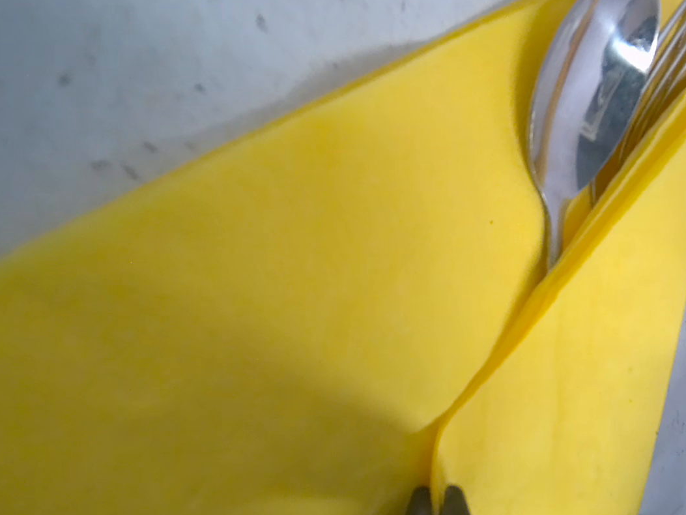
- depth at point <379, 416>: 0.086 m
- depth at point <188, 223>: 0.067 m
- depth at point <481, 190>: 0.086 m
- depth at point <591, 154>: 0.085 m
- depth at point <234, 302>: 0.071 m
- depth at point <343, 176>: 0.073 m
